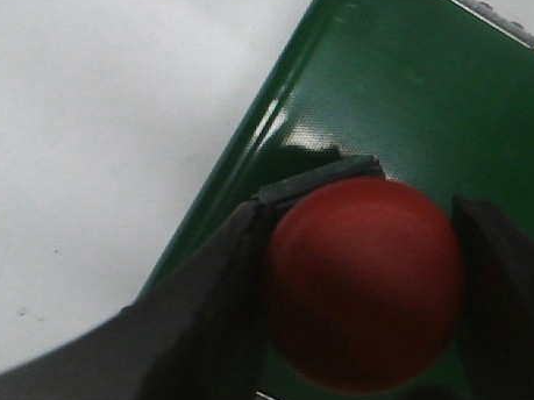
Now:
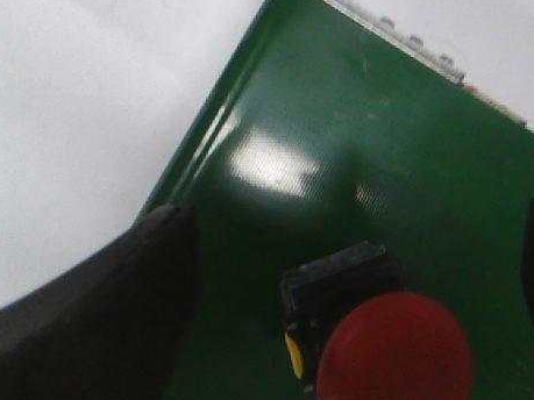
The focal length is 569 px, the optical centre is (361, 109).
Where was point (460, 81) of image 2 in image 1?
[532, 47]
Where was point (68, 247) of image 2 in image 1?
[140, 213]
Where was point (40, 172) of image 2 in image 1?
[114, 141]
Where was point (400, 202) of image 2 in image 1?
[469, 172]
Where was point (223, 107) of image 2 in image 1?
[292, 74]
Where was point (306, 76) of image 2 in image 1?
[374, 42]
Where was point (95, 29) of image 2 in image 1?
[165, 2]
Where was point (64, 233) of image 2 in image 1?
[137, 199]
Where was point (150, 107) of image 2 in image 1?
[217, 79]
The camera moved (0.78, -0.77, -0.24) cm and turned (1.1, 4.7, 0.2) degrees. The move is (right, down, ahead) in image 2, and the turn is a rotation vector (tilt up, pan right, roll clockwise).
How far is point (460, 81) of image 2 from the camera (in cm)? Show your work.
In image 1: (532, 47)
Lens distortion: small
Corrected for the turn = (532, 47) rotated by (-1.1, -4.7, -0.2) degrees = (482, 59)
Shift in x = 482 - 460 = 22 px
Pixels from centre = 482 - 361 = 121 px
Depth = (focal length * move right - pixels from centre * move ahead) / shift = (569 * 0.78 - 121 * (-0.24)) / 22 = (443.82 - (-29.04)) / 22 = 472.86 / 22 = 21.5 cm
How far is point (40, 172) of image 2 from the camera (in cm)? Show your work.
In image 1: (114, 141)
Lens distortion: small
Corrected for the turn = (114, 141) rotated by (-1.1, -4.7, -0.2) degrees = (56, 154)
Shift in y = 154 - 172 = -18 px
Pixels from centre = 154 - 109 = 45 px
Depth = (focal length * move down - pixels from centre * move ahead) / shift = (569 * (-0.77) - 45 * (-0.24)) / (-18) = (-438.13 - (-10.8)) / (-18) = -427.33 / (-18) = 23.7 cm
